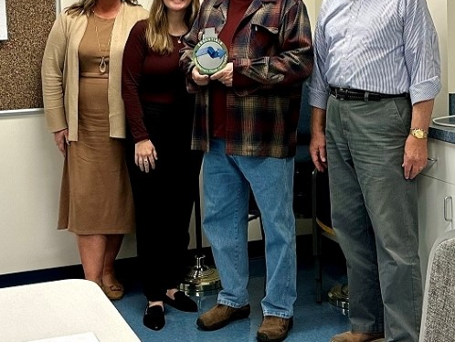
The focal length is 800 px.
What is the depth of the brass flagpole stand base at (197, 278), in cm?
389.5
